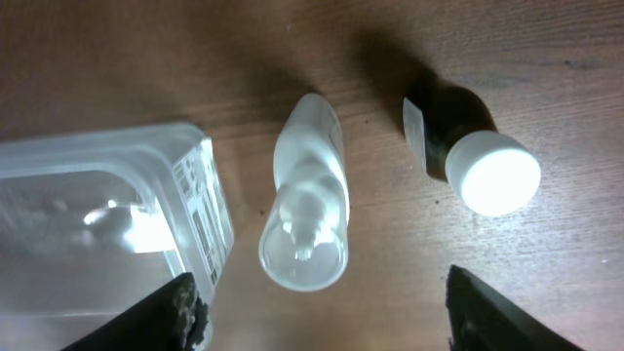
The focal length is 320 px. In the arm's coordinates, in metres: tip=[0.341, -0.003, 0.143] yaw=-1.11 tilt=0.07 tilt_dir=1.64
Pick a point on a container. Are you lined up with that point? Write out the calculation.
Container: at (304, 248)
Where the gripper would land: (315, 229)
Offset right in the picture ≈ -0.004 m
Offset up in the picture ≈ -0.007 m
Picture right, in the arm's axes = (cos(yaw), sin(yaw)) = (cos(-1.11), sin(-1.11)) = (0.445, -0.896)
Picture up, in the arm's axes = (-sin(yaw), cos(yaw)) = (0.896, 0.445)
Move = offset right * picture right + offset up * picture up = -0.004 * (0.445, -0.896) + (-0.007) * (0.896, 0.445) = (-0.008, 0.000) m
New position = tip + move = (0.341, -0.003) + (-0.008, 0.000) = (0.333, -0.003) m
Length of the move = sqrt((-0.008)^2 + 0.000^2) = 0.008 m
Lined up (within 0.02 m)? 0.008 < 0.02, so yes
